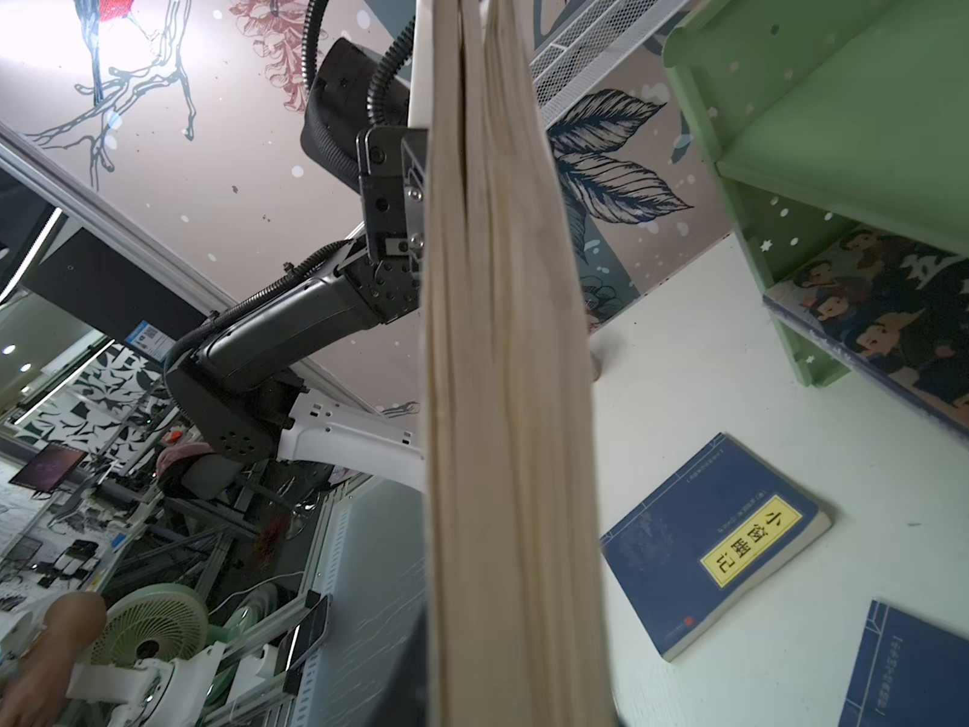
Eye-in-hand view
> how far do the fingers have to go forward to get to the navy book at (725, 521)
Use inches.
Roughly 8.8 inches.
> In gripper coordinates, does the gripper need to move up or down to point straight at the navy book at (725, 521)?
Down.
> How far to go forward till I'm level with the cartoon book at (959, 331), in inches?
Roughly 6.4 inches.
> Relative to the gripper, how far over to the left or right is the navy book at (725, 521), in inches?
9.1 inches right.
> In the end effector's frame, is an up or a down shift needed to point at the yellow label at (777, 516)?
Down.
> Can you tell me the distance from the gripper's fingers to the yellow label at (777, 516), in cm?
Roughly 38.8 centimetres.
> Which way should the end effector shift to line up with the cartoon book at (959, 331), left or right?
Right.
